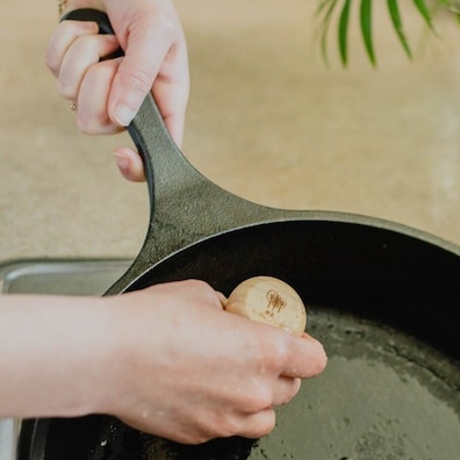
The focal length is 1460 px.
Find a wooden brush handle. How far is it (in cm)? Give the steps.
Location: (268, 303)
Opposite edges: (232, 290), (304, 316)
Size in the image = sqrt((304 - 232)^2 + (316 - 290)^2) = 77 px
Actual size: about 3.8 cm
Depth = focal length * actual size / size in the image = 1460 * 3.8 / 77 = 72.1 cm
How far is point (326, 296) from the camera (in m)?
0.836
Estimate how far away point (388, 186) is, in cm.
101.3
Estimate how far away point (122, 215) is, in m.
0.965
